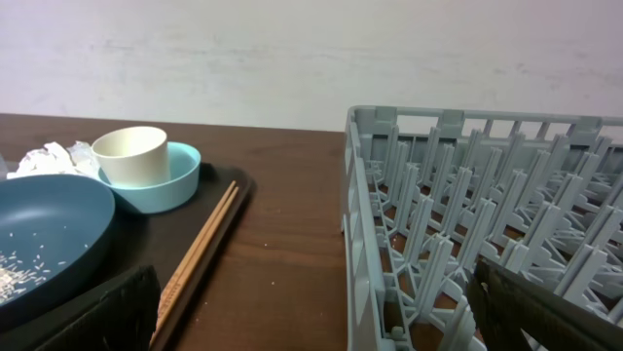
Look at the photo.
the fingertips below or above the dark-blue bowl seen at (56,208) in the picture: Below.
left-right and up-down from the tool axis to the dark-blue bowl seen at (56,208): 0.292 m to the left, then 0.114 m down.
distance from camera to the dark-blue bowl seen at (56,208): 0.361 m.
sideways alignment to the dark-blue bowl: 0.292 m to the left.
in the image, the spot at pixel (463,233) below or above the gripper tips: Above.
